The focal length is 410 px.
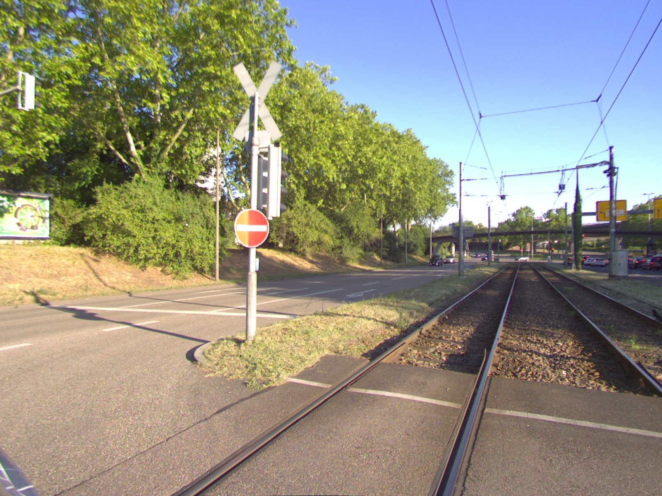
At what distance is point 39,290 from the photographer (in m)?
16.4

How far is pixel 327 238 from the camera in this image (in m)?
42.0

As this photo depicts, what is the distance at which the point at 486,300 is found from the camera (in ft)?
51.1

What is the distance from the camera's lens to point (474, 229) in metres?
29.8

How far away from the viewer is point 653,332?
9.34 m

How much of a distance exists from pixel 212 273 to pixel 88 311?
14.3m

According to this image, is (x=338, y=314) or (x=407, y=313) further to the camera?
(x=407, y=313)

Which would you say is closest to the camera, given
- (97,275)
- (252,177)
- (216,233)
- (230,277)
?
(97,275)

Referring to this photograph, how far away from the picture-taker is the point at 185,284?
2275 centimetres

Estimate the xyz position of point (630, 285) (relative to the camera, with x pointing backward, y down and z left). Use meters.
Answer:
(-20.56, 1.76, -14.58)

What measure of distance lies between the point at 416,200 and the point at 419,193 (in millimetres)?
1602

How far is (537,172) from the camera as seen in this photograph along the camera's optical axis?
91.2ft

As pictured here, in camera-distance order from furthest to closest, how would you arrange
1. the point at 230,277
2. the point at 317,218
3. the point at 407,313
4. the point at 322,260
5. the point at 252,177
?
the point at 322,260, the point at 317,218, the point at 252,177, the point at 230,277, the point at 407,313

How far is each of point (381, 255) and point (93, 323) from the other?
48.8m

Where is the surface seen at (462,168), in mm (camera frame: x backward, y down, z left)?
(-29780, -5546, -9409)

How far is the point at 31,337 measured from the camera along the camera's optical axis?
26.9 ft

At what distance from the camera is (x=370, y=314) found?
1007 centimetres

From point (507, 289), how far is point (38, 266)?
904 inches

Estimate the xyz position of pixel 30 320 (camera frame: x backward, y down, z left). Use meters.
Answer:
(-10.95, 1.90, 8.13)

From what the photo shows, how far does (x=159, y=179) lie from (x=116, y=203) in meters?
4.29

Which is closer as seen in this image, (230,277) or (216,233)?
(216,233)

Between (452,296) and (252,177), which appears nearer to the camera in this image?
(452,296)

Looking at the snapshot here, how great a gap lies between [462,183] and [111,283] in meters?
23.4
